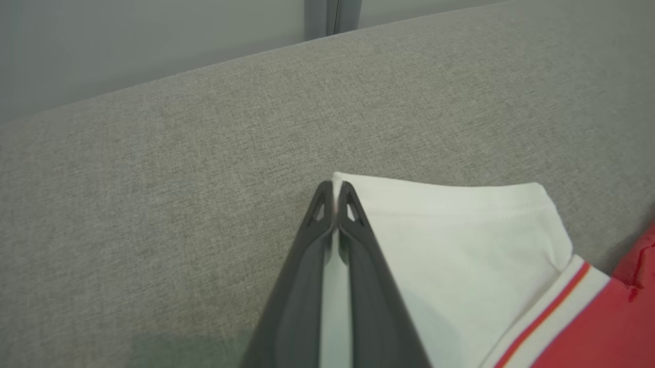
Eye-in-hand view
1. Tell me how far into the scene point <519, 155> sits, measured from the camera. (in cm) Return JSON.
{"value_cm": 15}
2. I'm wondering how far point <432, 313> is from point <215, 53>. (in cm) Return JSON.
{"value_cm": 50}
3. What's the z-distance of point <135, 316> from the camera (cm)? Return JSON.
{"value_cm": 11}
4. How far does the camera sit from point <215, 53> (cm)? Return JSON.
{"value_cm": 44}
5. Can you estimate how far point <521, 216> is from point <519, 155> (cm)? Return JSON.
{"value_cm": 4}
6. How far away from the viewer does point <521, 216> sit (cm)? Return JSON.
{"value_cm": 14}
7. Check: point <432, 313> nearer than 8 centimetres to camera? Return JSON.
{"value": false}
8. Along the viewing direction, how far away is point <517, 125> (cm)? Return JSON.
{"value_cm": 16}
